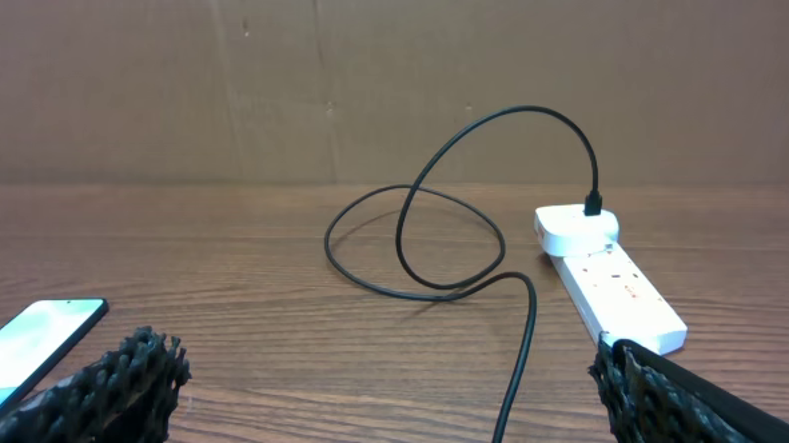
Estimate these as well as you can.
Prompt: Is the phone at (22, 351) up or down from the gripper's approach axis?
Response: down

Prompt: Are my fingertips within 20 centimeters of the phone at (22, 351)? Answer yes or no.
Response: no

